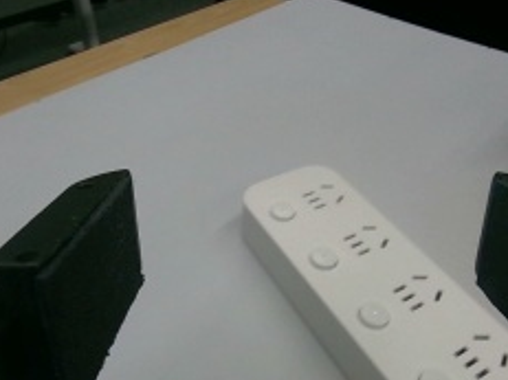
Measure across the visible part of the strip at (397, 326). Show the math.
Actual size ≈ 7.2 cm
Edge pixels: (344, 371), (452, 281)
Size in pixels = √((452 - 344)² + (371 - 281)²) = 141 px
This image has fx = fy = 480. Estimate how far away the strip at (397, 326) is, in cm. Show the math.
Depth = focal length · actual size / size in pixels = 480 · 7.2 / 141 = 24.5 cm
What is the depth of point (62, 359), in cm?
7.5
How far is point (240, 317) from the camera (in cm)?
26.4
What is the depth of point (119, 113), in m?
0.416
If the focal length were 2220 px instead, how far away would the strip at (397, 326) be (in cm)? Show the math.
Depth = focal length · actual size / size in pixels = 2220 · 7.2 / 141 = 113.4 cm
